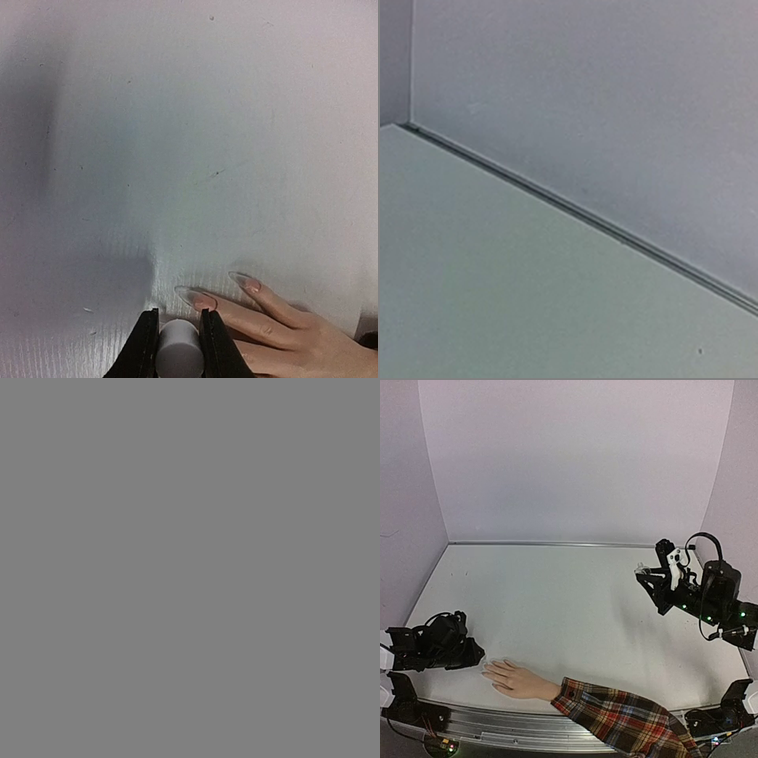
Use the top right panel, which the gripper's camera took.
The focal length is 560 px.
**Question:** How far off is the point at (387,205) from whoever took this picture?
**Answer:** Looks like 68.2 cm.

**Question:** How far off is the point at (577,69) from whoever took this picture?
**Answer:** Looks like 71.2 cm.

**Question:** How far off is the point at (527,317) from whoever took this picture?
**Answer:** Looks like 53.2 cm.

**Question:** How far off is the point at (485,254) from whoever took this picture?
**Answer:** Looks like 61.4 cm.

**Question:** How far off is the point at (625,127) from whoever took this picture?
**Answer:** Looks like 69.0 cm.

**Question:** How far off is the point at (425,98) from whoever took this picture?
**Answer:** Looks like 92.7 cm.

